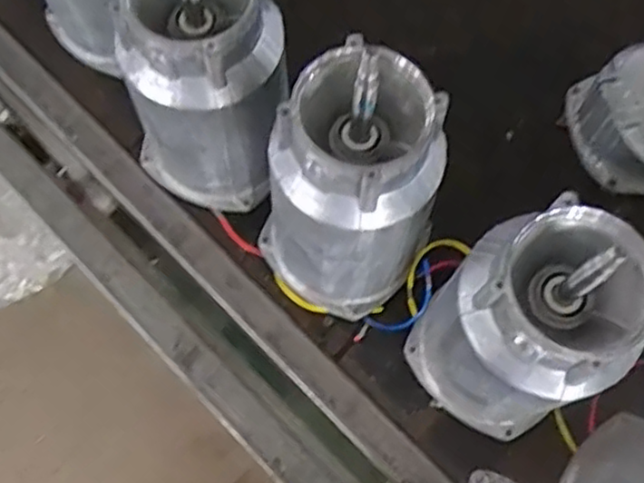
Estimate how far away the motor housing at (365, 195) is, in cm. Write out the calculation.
Endpoints: (385, 46), (320, 312)
Real size: about 20.1 cm
Size in the image = sqrt((385 - 320)^2 + (312 - 46)^2) = 274 px
Focal length: about 680 px
Distance = focal length * real size / size in the image = 680 * 20.1 / 274 = 49.9 cm
